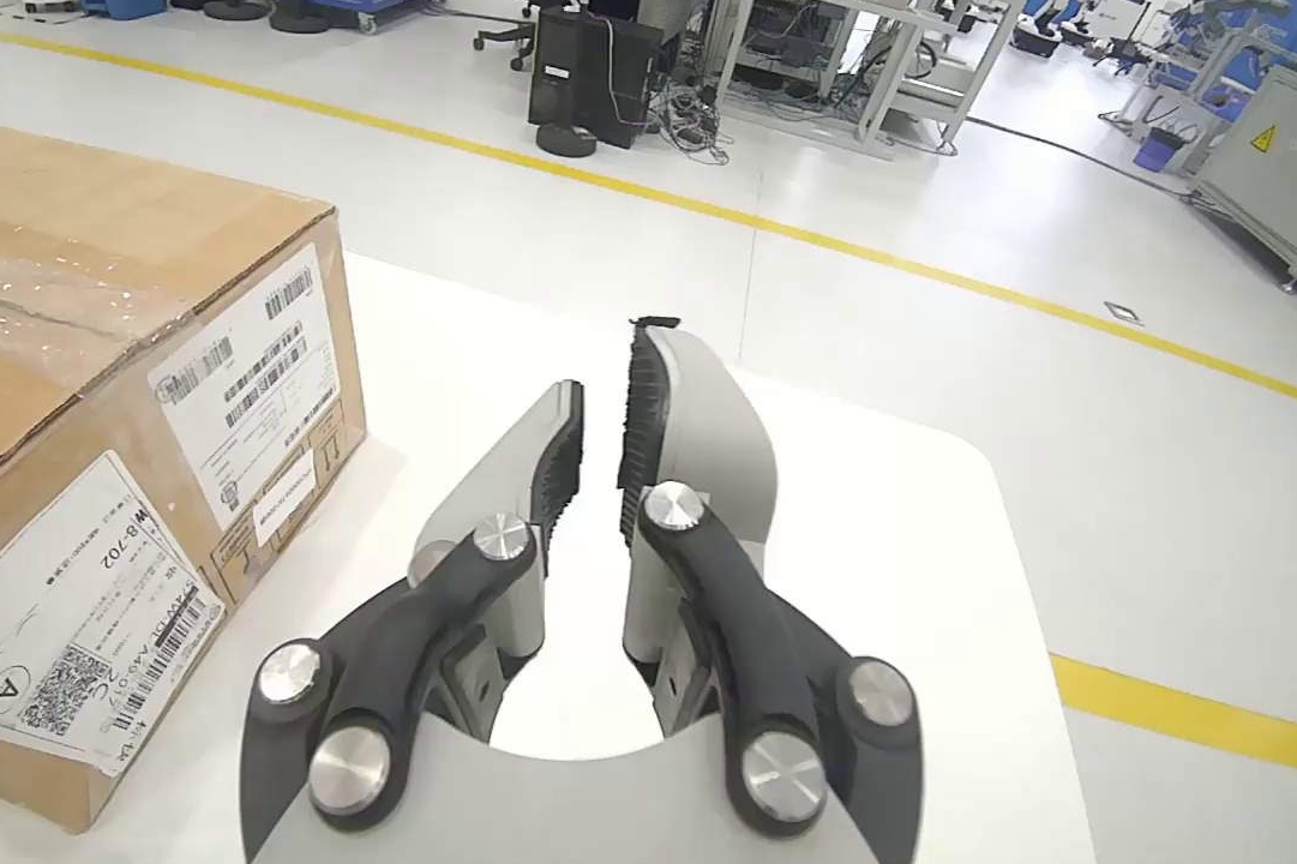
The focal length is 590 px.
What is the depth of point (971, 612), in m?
0.347
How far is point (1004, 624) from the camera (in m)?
0.344
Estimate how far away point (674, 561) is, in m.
0.084
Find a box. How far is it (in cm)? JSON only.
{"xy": [90, 372], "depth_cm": 18.6}
